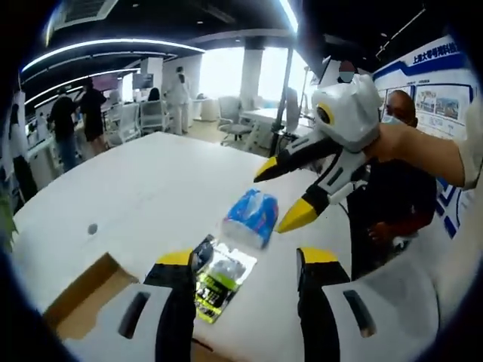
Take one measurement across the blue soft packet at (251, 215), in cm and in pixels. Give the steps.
Actual size ≈ 13.2 cm
Opposite edges: (241, 243), (261, 191)
Size in pixels = √((261 − 241)² + (243 − 191)²) = 56 px
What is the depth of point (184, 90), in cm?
286.5
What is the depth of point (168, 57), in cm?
419.5
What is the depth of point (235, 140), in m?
2.917
